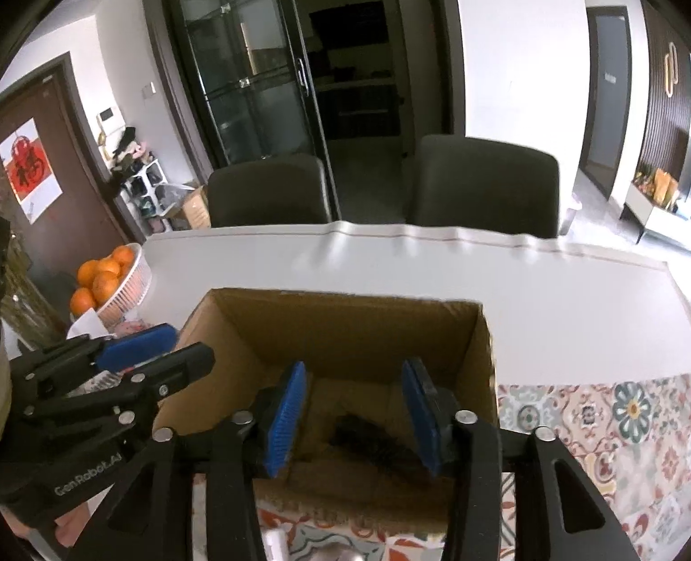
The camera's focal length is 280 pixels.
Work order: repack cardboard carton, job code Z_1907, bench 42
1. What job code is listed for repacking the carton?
Job code Z_1907
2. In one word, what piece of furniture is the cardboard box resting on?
Table
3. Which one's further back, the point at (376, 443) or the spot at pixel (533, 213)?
The spot at pixel (533, 213) is more distant.
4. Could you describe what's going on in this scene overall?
Black gripper jaws with blue pads reach over an open cardboard box on a table that has a plain light area and a patterned, tile-like area. A white basket of orange fruit sits to the left, and two dark chairs stand on the far side. Behind them are a glass-paned door, a brown door with a red picture on it, and a bright hallway.
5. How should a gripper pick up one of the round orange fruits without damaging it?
Close the pads slowly around its middle and squeeze only lightly so the fruit doesn't bruise.
